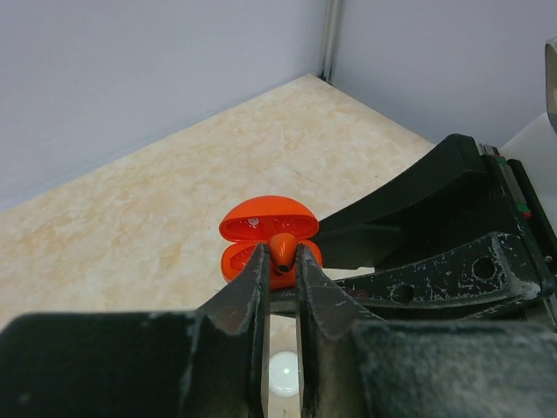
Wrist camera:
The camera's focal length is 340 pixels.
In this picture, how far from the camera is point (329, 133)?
Approx. 70.8 cm
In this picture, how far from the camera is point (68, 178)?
Approx. 60.4 cm
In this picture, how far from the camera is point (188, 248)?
Approx. 51.7 cm
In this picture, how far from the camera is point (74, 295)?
Approx. 46.3 cm
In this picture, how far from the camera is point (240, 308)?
Approx. 8.2 cm
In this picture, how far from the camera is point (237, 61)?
Approx. 70.9 cm
